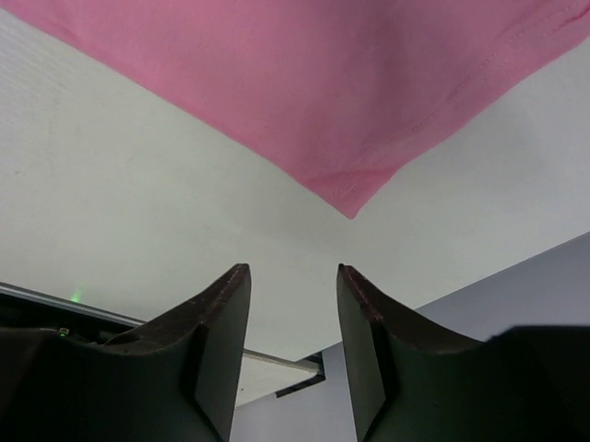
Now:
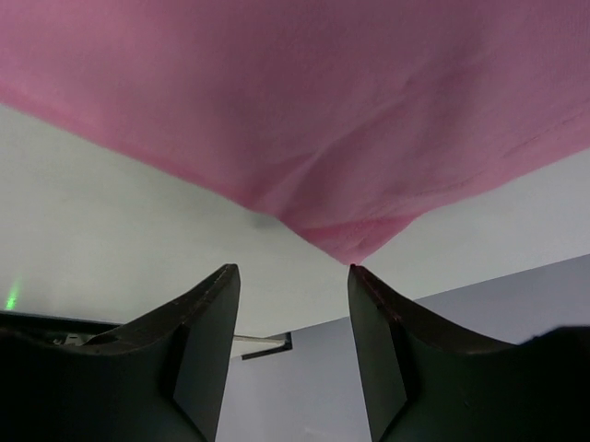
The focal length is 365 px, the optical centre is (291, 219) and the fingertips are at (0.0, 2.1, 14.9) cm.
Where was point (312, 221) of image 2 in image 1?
[312, 171]
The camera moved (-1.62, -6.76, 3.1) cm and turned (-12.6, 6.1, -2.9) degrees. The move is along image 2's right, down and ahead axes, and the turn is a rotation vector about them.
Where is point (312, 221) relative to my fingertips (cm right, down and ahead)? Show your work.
Match in image 1: (312, 171)
Lens distortion: small
With the camera's turn undone = (312, 171) rotated by (12.6, -6.1, 2.9) degrees = (278, 86)
Shift in y = 86 − 221 = -135 px
Pixels from centre = 86 − 219 = -133 px
Depth = (focal length × move down − pixels from centre × move ahead) / shift = (365 × (-6.76) − (-133) × 3.1) / (-135) = (-2467.4 − (-412.3)) / (-135) = -2055.1 / (-135) = 15.2 cm
Right of the camera = (x − centre x) × depth / focal length = (312 − 291) × 15.2 / 365 = 0.9 cm
Down from the camera = (y − centre y) × depth / focal length = (221 − 219) × 15.2 / 365 = 0.1 cm
From the fingertips = (right, down, depth) − fingertips = (0.9, 0.1, 15.2) − (0.0, 2.1, 14.9) = (0.9, -2.0, 0.3) cm
Would closing now pinch that exact spot? no
